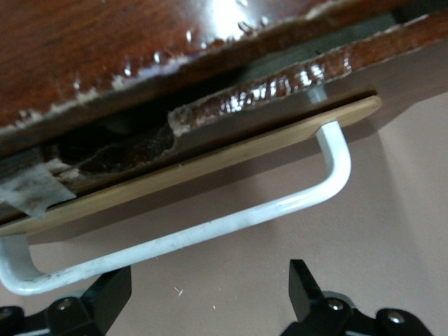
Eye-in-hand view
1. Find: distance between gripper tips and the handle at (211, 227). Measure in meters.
Approx. 0.060 m.
